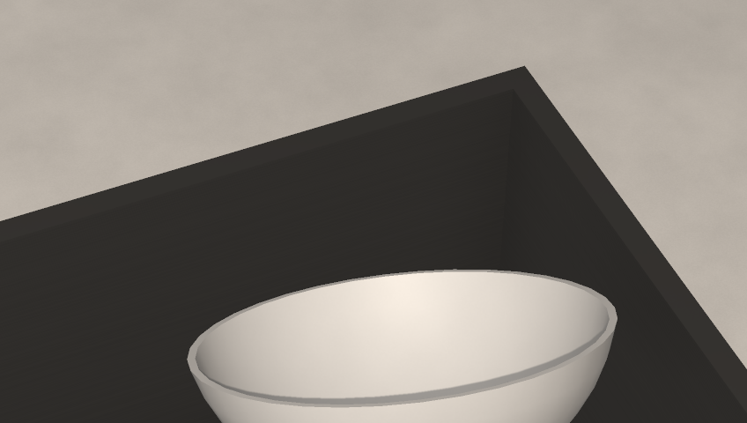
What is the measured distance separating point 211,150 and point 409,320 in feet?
0.907

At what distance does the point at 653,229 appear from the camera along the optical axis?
126.2cm

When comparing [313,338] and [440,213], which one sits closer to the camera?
[313,338]

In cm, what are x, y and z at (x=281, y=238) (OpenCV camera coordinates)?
(-3.8, 1.1, 108.0)

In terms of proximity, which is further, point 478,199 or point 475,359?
point 478,199

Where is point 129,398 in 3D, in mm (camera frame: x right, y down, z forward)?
(-102, 79, 1107)

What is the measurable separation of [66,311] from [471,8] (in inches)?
15.47

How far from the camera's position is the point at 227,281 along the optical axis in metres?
1.084

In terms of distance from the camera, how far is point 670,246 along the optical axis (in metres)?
1.255

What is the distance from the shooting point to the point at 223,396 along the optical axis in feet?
3.057

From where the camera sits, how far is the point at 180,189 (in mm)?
1035

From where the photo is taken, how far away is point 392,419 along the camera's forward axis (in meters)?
0.901

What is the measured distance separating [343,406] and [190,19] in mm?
499

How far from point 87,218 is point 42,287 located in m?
0.037

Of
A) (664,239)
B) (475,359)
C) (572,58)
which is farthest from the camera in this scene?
(572,58)

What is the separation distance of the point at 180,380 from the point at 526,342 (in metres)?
0.168

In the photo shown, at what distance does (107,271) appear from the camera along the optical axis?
41.31 inches

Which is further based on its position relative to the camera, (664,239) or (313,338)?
(664,239)

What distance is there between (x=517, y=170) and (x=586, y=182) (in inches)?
2.55

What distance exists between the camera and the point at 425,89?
1330 millimetres

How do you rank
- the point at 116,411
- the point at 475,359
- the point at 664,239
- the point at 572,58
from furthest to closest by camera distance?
the point at 572,58
the point at 664,239
the point at 116,411
the point at 475,359

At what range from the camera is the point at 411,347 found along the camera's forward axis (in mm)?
1043

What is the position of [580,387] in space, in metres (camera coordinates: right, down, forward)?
(0.074, 0.062, 0.936)
